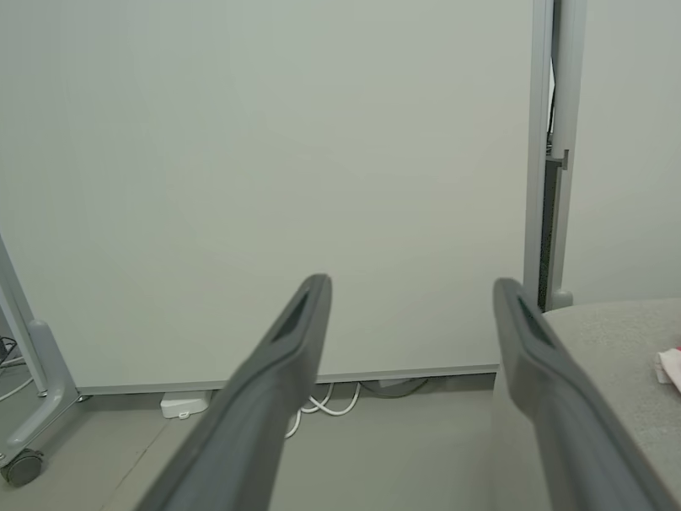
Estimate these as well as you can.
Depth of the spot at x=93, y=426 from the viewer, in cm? 97.9
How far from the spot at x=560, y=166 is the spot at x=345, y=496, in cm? 66.8
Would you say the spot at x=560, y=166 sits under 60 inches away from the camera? Yes.
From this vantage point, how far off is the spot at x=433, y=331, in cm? 81.0
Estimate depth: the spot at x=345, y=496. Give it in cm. 69.0
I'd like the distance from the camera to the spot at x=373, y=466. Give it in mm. 736
